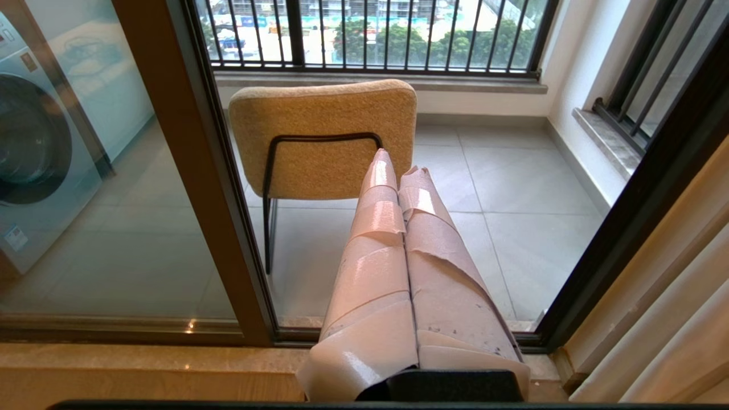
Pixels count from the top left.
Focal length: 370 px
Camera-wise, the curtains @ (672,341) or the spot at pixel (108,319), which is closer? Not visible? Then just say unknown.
the curtains @ (672,341)
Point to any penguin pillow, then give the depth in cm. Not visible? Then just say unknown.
unknown
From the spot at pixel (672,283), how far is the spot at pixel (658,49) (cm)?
136 cm
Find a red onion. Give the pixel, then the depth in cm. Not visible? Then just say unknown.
unknown
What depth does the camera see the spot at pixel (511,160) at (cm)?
203 cm
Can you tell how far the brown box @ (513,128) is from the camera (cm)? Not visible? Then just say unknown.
unknown
